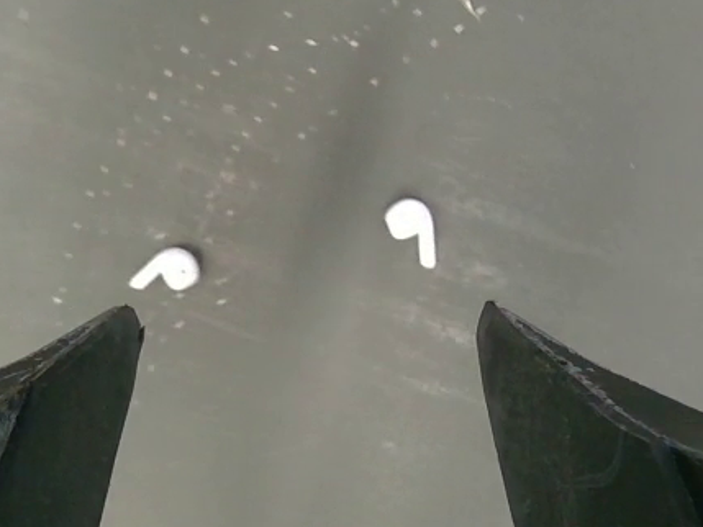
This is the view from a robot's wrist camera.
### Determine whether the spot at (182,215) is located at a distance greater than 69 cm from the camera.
no

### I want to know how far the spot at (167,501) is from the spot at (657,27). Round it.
30 cm

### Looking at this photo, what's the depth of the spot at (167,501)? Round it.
31 cm

